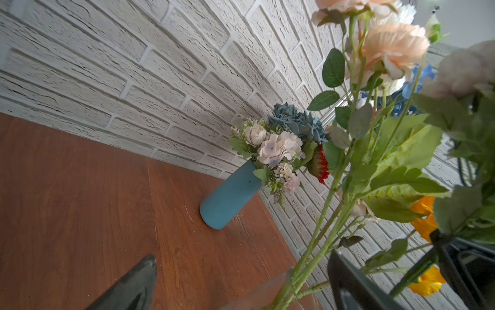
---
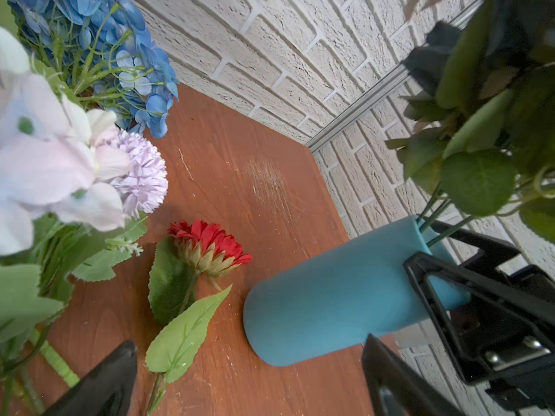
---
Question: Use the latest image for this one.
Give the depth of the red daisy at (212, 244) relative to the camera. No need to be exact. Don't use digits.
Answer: twenty-four centimetres

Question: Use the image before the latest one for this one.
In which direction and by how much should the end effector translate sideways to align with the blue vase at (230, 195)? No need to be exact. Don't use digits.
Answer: left three centimetres

